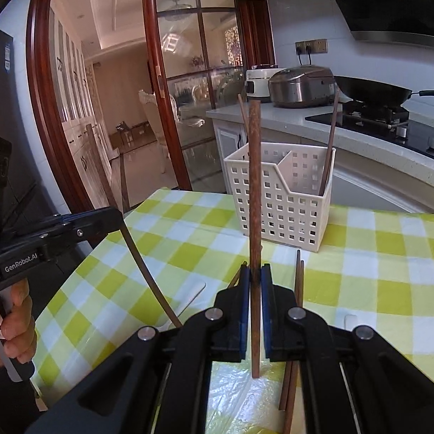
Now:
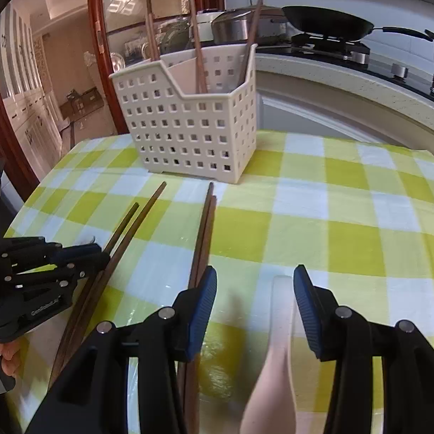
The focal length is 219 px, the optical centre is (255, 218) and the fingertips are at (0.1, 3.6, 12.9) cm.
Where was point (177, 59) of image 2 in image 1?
[273, 149]
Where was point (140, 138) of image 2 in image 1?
[243, 210]
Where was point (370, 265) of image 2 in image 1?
[403, 308]
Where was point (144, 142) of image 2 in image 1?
[246, 214]
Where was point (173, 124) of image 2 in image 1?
[276, 208]
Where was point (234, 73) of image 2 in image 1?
[318, 168]
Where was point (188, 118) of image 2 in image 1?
[290, 206]
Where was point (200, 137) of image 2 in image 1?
[296, 220]
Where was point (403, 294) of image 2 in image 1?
[423, 327]
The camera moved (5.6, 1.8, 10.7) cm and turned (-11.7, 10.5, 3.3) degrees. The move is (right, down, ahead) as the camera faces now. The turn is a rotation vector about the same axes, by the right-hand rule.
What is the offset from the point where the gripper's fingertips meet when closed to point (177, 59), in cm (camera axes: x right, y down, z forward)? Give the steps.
Same point in image 1: (273, 149)
Lens distortion: too large to triangulate
Depth ~ 20.7 cm
Right of the camera ~ -9.7 cm
Down from the camera ~ -19.9 cm
From the fingertips = (right, down, depth) - fingertips = (-9.7, -19.9, 20.7) - (0.1, 3.6, 12.9) = (-9.8, -23.5, 7.8) cm
Between the fingers? no
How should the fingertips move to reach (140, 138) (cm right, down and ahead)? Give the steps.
Same point in image 1: (243, 210)
Lens distortion: too large to triangulate
Depth ~ 22.8 cm
Right of the camera ~ -14.1 cm
Down from the camera ~ -9.8 cm
From the fingertips = (right, down, depth) - fingertips = (-14.1, -9.8, 22.8) - (0.1, 3.6, 12.9) = (-14.2, -13.4, 9.9) cm
Between the fingers? no
